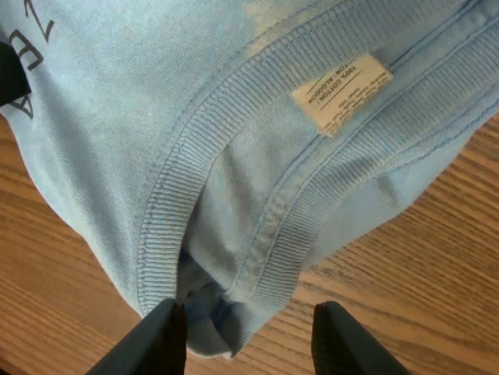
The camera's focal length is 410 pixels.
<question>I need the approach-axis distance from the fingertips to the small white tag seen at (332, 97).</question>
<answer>It's 0.058m.</answer>
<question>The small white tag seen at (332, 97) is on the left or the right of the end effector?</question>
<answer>Easy: right.</answer>
